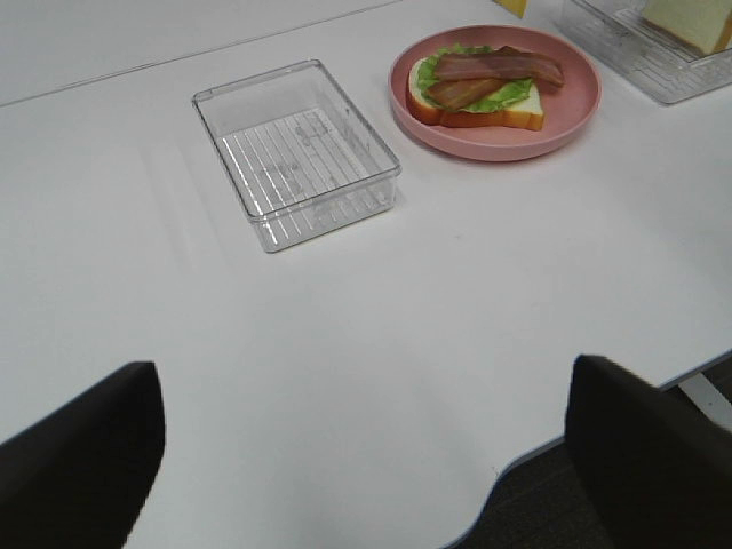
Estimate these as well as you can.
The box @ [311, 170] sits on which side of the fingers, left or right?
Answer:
left
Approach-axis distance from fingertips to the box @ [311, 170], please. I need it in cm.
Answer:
42.9
